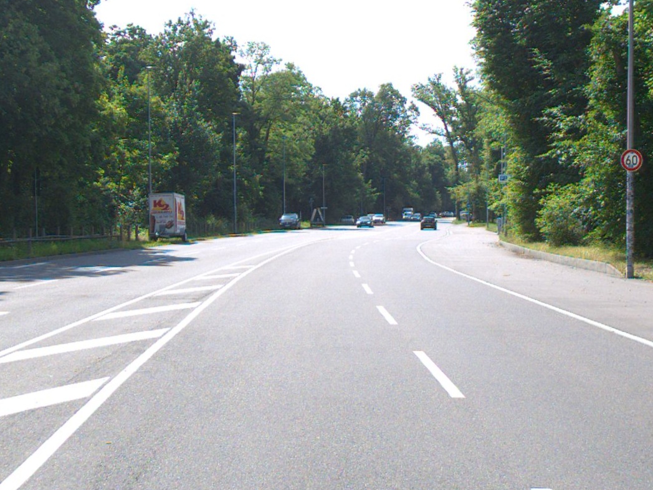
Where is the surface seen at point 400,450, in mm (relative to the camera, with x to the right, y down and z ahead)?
(495, 1307, 6762)

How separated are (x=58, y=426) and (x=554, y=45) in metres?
45.5

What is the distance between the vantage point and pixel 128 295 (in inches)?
750

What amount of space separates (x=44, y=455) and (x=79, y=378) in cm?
317

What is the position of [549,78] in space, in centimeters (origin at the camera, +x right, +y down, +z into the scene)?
(1125, -799, 5070)

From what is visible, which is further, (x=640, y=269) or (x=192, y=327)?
(x=640, y=269)

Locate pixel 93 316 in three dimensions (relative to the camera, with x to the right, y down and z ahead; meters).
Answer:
(-3.52, 1.03, 15.20)

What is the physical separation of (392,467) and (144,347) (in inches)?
239

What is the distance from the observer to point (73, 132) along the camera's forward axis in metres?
42.3

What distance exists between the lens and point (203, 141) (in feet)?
247

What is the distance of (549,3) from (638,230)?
1772 cm

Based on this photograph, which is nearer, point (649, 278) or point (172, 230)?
point (649, 278)

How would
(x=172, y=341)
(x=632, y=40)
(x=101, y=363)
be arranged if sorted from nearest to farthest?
(x=101, y=363) → (x=172, y=341) → (x=632, y=40)

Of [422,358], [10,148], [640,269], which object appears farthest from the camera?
[10,148]

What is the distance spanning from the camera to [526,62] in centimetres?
5182

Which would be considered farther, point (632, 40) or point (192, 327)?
point (632, 40)

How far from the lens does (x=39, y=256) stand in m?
33.1

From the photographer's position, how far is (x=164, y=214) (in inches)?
2061

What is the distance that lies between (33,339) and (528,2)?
145 feet

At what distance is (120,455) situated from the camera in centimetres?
648

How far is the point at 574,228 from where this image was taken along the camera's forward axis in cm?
4302

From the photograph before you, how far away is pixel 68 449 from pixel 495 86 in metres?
47.5

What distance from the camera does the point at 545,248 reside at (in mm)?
42186
